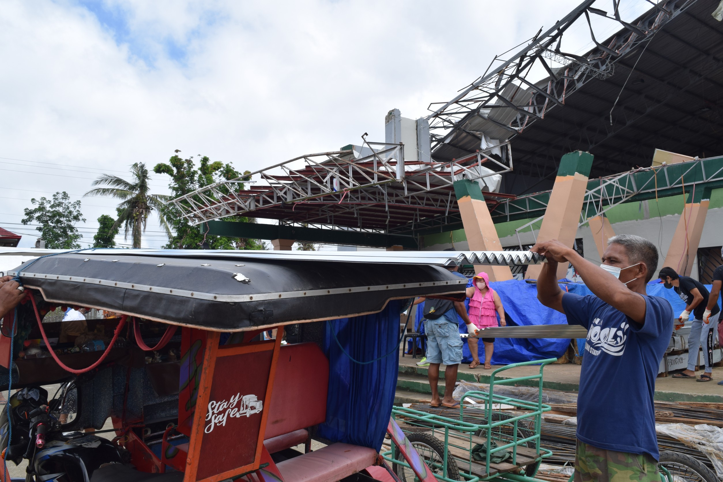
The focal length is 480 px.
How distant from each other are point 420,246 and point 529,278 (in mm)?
11325

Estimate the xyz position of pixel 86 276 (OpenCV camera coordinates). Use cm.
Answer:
(-152, 19, 266)

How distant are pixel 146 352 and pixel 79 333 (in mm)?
639

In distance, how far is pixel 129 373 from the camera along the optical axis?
4172mm

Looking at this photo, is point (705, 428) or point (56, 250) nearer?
point (56, 250)

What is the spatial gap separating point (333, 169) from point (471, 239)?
4.41 meters

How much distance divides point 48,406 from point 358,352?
238cm

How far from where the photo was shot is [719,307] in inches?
281

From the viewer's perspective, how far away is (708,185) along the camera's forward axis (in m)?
12.5

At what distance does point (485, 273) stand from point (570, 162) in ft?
15.8

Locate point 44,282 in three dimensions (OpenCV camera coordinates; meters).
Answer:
(-1.90, 0.25, 2.89)

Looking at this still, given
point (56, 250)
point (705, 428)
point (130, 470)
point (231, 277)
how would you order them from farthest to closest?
1. point (705, 428)
2. point (56, 250)
3. point (130, 470)
4. point (231, 277)

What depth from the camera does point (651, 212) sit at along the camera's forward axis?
15.6m

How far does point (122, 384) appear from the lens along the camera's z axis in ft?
13.7

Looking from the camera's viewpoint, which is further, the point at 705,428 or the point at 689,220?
the point at 689,220

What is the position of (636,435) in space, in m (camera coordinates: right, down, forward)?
(1.27, 0.89, 2.22)

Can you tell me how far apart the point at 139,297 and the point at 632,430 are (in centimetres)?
235

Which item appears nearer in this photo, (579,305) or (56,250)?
(579,305)

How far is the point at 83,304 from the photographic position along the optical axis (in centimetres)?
255

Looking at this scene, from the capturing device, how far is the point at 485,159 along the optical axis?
46.3 ft

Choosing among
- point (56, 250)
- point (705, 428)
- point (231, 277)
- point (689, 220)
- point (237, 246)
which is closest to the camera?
point (231, 277)

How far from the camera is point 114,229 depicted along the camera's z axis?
27.7 meters

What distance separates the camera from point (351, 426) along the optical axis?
3301mm
